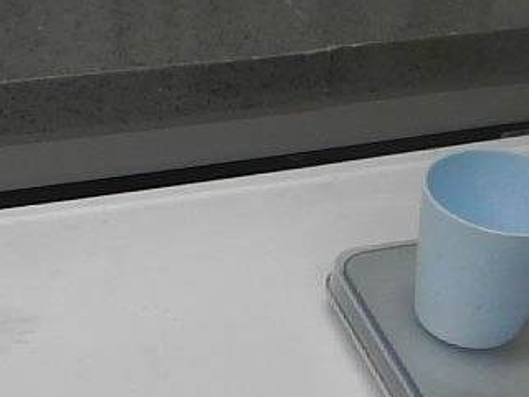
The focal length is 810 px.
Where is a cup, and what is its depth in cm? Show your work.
Position in the image: (501, 214)
Endpoints: (478, 347), (511, 153)
Span in the image = √((511 - 478)² + (347 - 153)²) = 197 px
True span ≈ 10.1 cm
Depth = focal length · true span / span in the image = 810 · 10.1 / 197 = 41.5 cm
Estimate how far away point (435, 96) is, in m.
0.65
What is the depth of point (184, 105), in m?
0.57
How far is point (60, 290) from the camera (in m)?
0.52
